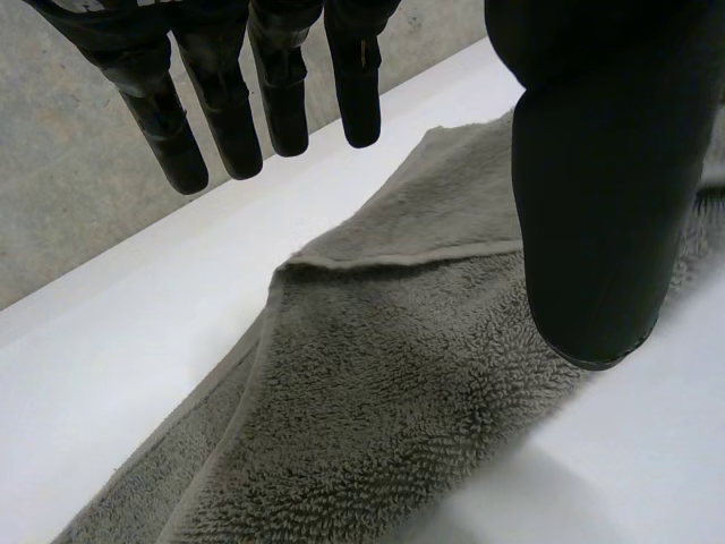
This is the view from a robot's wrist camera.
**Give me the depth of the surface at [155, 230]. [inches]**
22.2 inches

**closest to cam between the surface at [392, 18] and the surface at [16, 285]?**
the surface at [16, 285]

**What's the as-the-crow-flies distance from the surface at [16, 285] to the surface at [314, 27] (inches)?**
20.4 inches

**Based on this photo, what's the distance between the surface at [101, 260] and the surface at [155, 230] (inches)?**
3.0 inches

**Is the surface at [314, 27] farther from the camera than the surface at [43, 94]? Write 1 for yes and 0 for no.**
1

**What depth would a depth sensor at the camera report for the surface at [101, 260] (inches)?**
21.8 inches

